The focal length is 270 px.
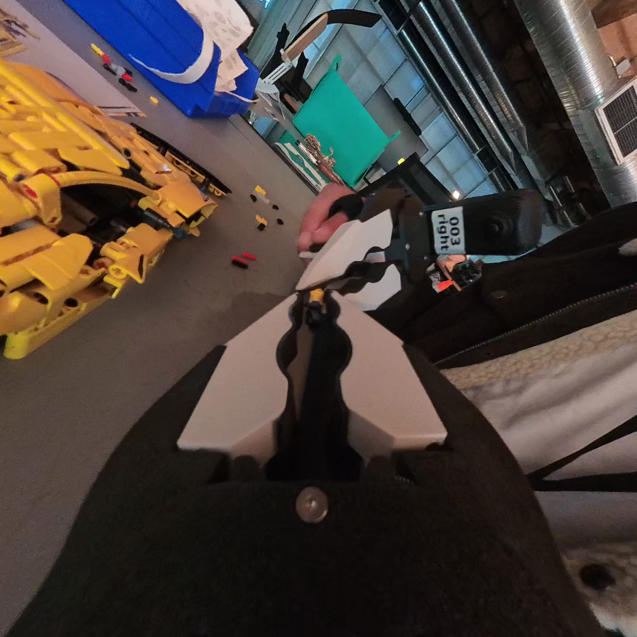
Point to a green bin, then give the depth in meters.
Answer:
[341,127], 1.192 meters

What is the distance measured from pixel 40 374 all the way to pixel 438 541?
0.537 ft

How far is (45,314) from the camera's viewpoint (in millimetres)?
108

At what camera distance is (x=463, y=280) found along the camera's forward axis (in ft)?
9.850

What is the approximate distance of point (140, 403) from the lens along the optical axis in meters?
0.141

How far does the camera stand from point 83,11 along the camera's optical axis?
346mm

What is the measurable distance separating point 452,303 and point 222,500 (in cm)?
34.1

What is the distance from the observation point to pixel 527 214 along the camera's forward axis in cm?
18.1

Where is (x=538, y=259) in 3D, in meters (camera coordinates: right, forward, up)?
(0.234, 0.285, 0.063)

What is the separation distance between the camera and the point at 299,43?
1.143m

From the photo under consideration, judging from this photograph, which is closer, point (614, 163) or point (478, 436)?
point (478, 436)

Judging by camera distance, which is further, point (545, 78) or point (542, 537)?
point (545, 78)

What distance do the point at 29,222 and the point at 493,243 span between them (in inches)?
10.46

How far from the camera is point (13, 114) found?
0.355ft

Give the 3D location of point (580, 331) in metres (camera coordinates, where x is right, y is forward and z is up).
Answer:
(0.227, 0.231, -0.011)

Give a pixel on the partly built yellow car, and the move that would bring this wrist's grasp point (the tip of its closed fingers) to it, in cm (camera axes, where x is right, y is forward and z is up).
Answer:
(79, 220), offset (-13.6, 0.0, 4.1)

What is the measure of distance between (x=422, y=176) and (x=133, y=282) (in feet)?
4.608

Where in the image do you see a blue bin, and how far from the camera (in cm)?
(165, 51), 35.9 cm

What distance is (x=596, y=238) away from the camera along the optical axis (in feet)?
0.847

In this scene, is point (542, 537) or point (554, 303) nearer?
point (542, 537)
